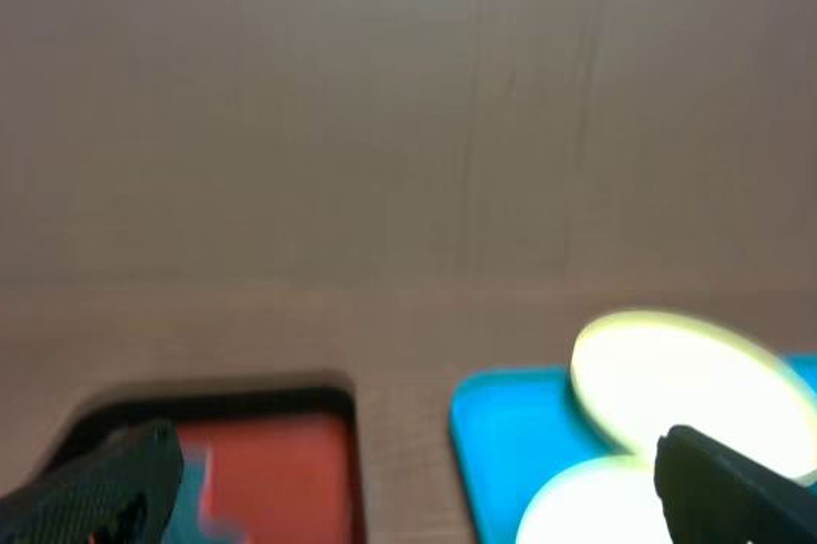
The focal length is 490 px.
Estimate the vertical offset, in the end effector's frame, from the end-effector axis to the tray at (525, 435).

It's 8.0 inches down.

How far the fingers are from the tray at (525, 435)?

Distance is 11.9 inches.

